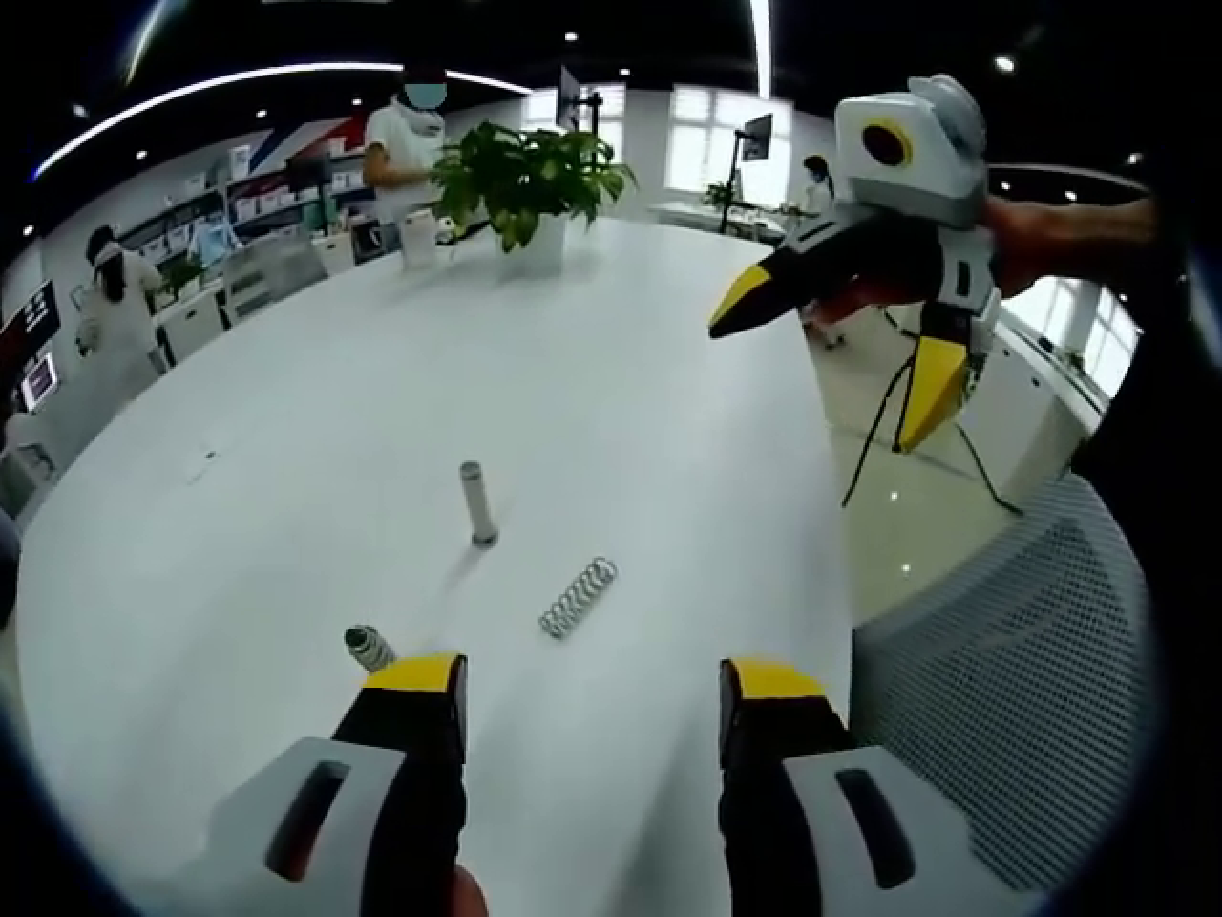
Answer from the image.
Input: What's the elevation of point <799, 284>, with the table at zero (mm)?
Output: 157 mm
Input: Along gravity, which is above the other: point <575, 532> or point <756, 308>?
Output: point <756, 308>
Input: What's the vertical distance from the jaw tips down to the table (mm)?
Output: 75 mm
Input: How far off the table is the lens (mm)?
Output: 196 mm
